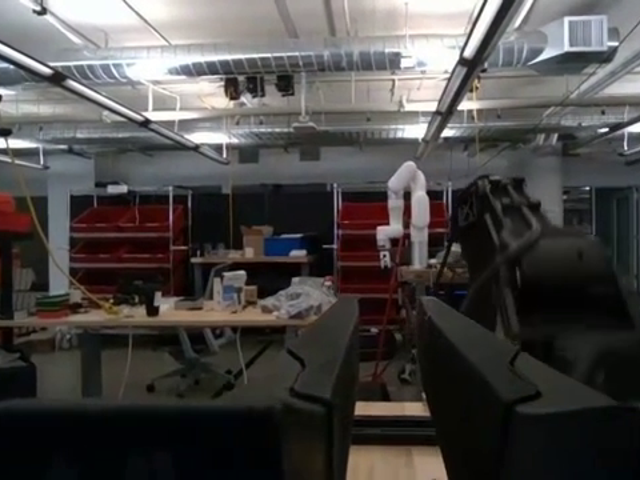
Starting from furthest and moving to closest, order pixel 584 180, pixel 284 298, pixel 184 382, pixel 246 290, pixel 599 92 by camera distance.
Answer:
pixel 584 180 > pixel 599 92 > pixel 184 382 > pixel 246 290 > pixel 284 298

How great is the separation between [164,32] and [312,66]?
1.337 meters

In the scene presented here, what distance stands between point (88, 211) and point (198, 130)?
4.847 feet

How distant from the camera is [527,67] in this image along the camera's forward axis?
334.1 centimetres

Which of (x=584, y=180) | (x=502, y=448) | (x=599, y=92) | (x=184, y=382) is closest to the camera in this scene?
(x=502, y=448)

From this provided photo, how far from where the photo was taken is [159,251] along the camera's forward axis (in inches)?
185.27

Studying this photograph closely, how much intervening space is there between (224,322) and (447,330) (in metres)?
2.217

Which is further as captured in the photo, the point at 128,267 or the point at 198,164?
the point at 198,164

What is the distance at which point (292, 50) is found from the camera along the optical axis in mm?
3606

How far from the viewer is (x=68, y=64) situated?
381.4 centimetres

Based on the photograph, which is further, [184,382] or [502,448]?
[184,382]

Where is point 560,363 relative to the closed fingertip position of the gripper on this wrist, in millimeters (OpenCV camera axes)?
(122, 52, 132)

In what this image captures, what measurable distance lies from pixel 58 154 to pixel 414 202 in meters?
4.656

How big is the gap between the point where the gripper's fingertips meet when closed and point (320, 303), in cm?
216.1

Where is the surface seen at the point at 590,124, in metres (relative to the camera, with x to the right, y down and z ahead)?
(2.985, -1.278, 4.538)

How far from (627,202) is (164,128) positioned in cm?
531.1

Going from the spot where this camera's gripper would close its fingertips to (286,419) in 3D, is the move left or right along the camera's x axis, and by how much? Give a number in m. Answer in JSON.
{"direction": "left", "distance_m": 0.022}

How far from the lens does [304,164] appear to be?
5119 millimetres

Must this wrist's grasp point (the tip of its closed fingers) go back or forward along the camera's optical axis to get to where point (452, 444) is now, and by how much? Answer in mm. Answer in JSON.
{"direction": "back", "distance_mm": 29}

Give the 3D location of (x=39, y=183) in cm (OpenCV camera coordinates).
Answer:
(-322.8, -65.3, 521.3)

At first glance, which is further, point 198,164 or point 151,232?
point 198,164

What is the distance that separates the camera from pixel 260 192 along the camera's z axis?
197.20 inches

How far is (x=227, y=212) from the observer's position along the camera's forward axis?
4.979 meters

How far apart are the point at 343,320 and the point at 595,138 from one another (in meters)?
5.765

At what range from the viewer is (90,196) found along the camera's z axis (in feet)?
16.316

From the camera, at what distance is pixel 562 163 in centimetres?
486.0

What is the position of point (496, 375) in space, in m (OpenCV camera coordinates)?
(0.027, 0.021, 0.064)
